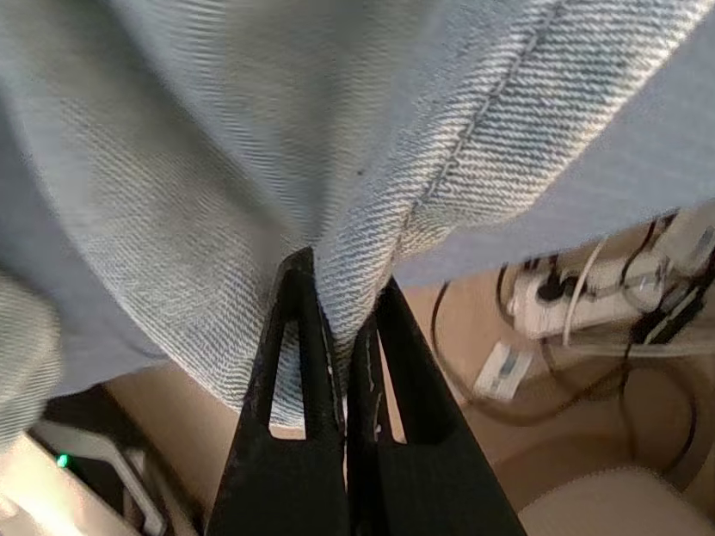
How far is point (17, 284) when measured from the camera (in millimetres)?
161

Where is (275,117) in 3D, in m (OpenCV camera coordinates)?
(-0.020, -0.036, 0.130)

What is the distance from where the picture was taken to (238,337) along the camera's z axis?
12.3cm

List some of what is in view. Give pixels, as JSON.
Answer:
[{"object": "white power strip", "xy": [582, 303]}]

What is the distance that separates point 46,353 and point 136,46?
0.342 ft

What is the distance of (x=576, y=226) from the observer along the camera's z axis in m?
0.242

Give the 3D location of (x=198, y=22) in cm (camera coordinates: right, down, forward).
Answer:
(-3.4, -5.3, 11.5)

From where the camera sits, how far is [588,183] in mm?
221

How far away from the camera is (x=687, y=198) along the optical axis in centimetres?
23.9

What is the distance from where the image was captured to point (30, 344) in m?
0.161

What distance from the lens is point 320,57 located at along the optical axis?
12.9 centimetres

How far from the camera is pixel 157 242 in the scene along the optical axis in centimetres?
12.1

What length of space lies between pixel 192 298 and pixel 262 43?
5.9 cm

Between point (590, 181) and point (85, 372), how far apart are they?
0.669 feet

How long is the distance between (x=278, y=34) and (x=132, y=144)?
41mm
